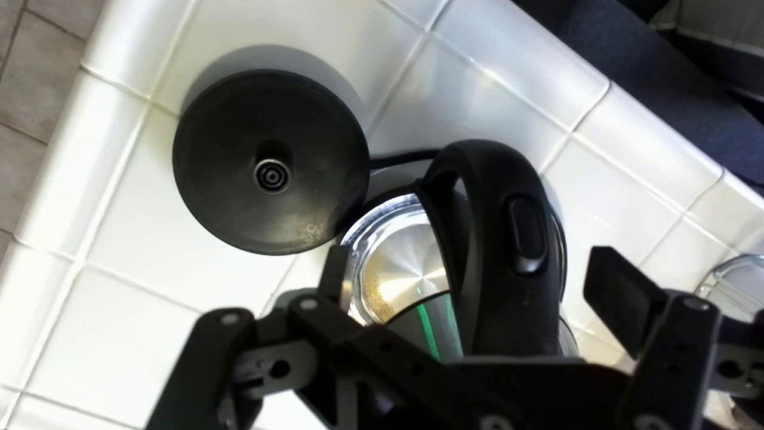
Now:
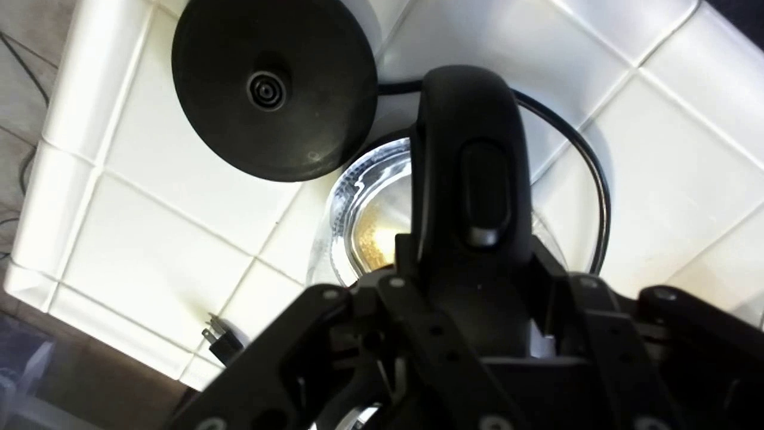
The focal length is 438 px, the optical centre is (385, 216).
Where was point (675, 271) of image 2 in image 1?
hidden
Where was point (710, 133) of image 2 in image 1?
[629, 178]
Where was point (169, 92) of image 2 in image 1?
[166, 185]
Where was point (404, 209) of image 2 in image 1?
[403, 268]
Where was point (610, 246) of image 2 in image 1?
[567, 276]
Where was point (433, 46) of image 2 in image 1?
[412, 126]
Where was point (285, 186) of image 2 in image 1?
[282, 258]
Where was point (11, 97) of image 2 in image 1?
out of view
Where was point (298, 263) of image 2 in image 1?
hidden
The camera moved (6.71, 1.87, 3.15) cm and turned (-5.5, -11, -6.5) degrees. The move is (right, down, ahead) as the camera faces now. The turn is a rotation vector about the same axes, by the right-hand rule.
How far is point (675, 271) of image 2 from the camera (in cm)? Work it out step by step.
Same point in image 1: hidden, so can't triangulate
Depth by eye: about 37.4 cm
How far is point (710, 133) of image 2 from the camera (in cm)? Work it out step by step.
Same point in image 1: (629, 178)
Lens distortion: small
Without the rotation = (629, 178) rotated by (5.5, 11, 6.5) degrees = (764, 164)
Parallax in x = 764 - 710 = 54 px
Pixels from centre = 764 - 385 = 379 px
Depth = (focal length * move right - pixels from centre * move ahead) / parallax = (438 * 6.71 - 379 * 3.15) / 54 = (2938.98 - 1193.85) / 54 = 1745.13 / 54 = 32.3 cm
